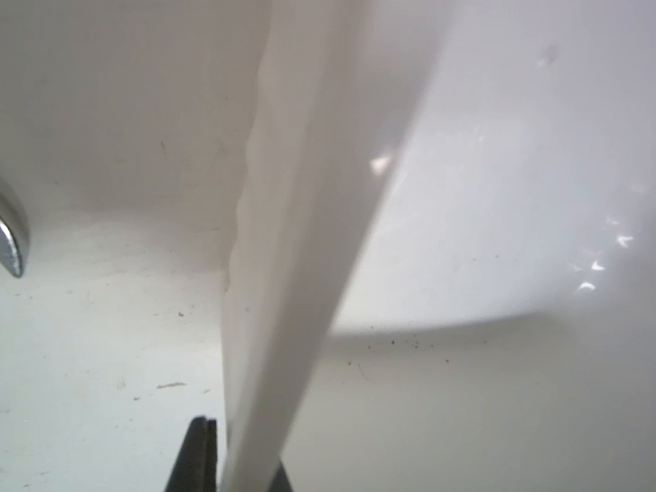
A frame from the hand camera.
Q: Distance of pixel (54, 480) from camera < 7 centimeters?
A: No.
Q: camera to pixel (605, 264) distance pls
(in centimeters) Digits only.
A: 16.4
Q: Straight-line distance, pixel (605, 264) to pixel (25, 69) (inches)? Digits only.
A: 7.4
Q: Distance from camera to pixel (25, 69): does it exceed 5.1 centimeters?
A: Yes.
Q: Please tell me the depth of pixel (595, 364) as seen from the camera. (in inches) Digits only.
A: 6.8
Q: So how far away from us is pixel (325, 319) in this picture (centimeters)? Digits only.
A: 14.0
